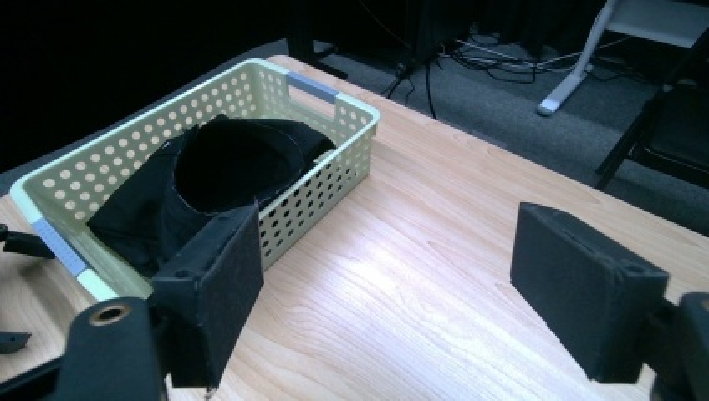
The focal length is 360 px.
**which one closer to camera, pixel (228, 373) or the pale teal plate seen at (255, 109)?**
I can't tell, because I don't see any pale teal plate.

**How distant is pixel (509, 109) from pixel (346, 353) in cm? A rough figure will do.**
158 centimeters

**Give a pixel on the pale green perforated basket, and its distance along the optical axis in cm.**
(351, 114), 40 centimeters

